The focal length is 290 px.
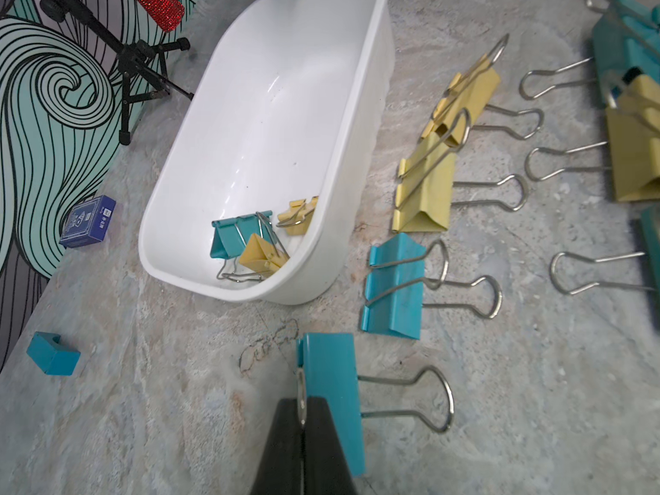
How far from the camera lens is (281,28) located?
0.264 m

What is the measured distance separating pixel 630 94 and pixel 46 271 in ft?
2.190

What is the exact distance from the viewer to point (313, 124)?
26.2 centimetres

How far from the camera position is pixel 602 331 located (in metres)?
0.138

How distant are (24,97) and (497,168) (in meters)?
0.601

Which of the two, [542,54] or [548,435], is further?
[542,54]

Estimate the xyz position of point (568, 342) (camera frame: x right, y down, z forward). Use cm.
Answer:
(10.7, 4.0, 14.2)

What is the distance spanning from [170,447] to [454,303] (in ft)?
0.746

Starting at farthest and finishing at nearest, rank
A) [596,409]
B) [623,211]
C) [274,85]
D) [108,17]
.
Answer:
[108,17] → [274,85] → [623,211] → [596,409]

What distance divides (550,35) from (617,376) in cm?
18.8

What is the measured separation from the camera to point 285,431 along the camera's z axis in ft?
0.253

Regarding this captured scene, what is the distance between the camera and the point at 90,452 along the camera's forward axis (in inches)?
9.55

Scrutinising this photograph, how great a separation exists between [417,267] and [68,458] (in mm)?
363

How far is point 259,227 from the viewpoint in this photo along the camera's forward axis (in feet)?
0.670

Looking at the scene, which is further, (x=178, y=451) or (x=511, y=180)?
(x=178, y=451)

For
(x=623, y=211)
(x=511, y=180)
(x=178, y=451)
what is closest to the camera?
(x=623, y=211)

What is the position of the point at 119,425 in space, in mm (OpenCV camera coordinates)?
(-189, 150, 239)

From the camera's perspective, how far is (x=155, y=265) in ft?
0.638

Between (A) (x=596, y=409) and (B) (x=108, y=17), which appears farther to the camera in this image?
(B) (x=108, y=17)

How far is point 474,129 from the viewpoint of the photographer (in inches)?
7.73

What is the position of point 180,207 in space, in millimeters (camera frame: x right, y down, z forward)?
(-130, -32, 236)

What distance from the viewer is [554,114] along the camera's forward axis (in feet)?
0.590
